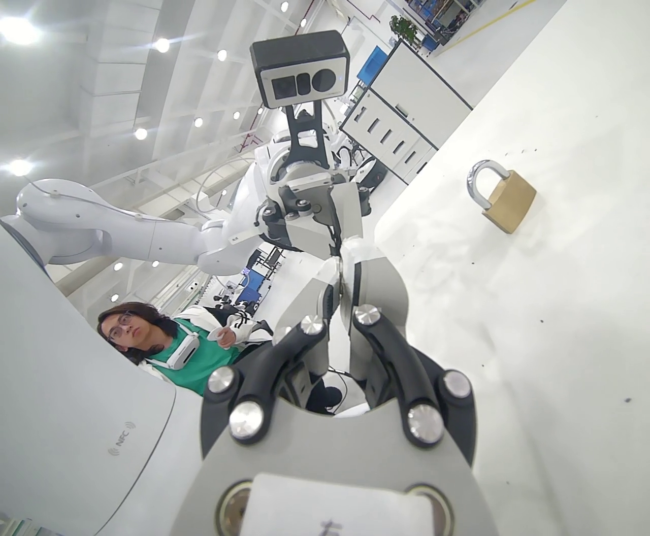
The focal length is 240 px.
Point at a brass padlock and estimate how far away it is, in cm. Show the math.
Location: (509, 203)
Endpoints: (471, 169), (525, 215)
Size in the image = √((525 − 471)² + (215 − 169)²) = 71 px
True size ≈ 6.2 cm
Distance = focal length × true size / size in the image = 240 × 6.2 / 71 = 21.0 cm
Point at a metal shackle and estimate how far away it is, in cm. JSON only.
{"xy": [486, 164], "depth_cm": 20.3}
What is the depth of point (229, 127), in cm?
565.5
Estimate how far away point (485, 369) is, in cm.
16.1
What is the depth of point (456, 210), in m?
0.302
